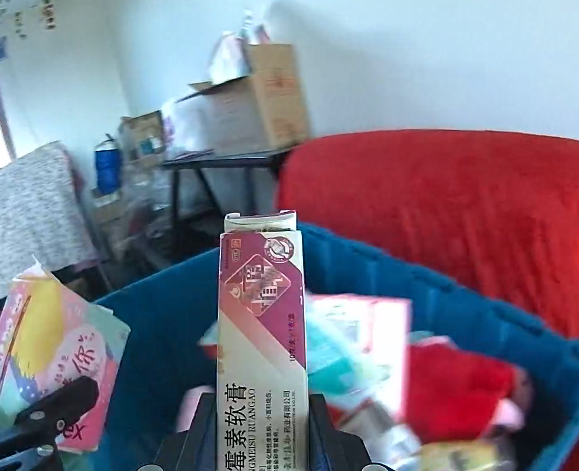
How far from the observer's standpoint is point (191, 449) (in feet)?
0.248

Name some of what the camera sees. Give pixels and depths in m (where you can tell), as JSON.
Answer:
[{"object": "tall ointment box", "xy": [261, 372], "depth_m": 0.103}, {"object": "pad pack", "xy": [53, 349]}]

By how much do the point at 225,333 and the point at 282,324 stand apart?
0.060 ft

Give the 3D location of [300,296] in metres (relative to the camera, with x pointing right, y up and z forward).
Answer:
(0.004, -0.019, 0.114)

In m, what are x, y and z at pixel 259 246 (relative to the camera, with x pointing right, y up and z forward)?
(-0.010, -0.004, 0.124)

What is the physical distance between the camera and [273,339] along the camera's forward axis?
0.354 ft

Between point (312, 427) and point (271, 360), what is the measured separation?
0.079 ft

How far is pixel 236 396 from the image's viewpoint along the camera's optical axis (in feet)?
0.326

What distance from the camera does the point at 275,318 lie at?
111 millimetres

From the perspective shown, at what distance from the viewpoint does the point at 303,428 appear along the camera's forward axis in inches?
3.77

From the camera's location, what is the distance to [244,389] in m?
0.100

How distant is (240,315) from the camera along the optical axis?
0.112m

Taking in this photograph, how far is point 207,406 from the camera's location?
98mm
